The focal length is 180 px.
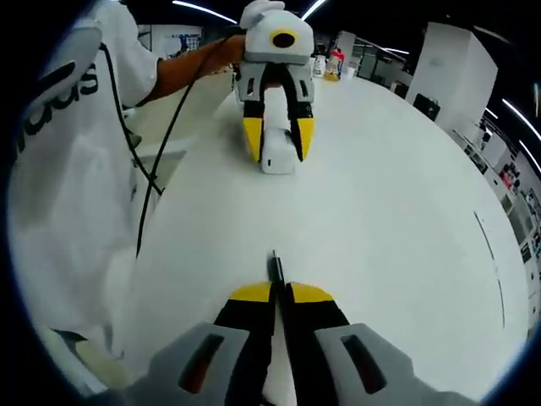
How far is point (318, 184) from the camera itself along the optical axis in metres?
0.202

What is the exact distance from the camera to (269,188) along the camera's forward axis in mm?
189

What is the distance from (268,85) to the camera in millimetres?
214

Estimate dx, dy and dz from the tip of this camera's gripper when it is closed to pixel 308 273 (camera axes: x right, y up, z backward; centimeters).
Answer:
(1.1, 0.1, -0.8)

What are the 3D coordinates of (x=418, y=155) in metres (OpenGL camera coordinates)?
(0.326, 0.120, -0.318)

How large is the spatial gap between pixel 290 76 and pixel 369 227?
0.200 m

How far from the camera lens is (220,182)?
0.609ft

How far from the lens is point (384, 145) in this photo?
30.3cm

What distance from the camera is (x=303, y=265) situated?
140 millimetres

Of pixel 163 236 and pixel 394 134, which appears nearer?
pixel 163 236

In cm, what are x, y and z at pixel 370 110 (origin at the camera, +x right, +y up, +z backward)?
(29.6, 31.3, -47.1)

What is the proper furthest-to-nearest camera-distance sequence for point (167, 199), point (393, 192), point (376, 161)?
point (376, 161)
point (393, 192)
point (167, 199)

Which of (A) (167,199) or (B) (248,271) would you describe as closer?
(B) (248,271)

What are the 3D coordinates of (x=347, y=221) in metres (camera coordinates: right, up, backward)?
(0.069, -0.016, -0.173)

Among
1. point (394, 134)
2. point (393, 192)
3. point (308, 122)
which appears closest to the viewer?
point (308, 122)

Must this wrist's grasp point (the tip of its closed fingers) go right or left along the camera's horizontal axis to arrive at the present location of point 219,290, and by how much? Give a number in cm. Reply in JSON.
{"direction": "left", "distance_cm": 5.7}

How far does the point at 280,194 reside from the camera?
0.608 feet

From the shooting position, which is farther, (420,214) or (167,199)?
(420,214)

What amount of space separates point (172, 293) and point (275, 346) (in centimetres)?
8.7

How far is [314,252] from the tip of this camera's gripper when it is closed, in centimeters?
3.1

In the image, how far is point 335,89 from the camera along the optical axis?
0.590 m

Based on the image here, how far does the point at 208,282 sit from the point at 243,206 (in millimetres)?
78

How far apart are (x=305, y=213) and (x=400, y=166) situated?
8.93 inches

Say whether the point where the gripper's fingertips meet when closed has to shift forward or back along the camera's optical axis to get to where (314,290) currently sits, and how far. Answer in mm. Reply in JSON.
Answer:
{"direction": "back", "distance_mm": 31}

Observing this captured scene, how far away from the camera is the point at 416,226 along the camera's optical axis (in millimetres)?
180

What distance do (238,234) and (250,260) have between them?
2.6cm

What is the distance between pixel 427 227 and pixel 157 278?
311 mm
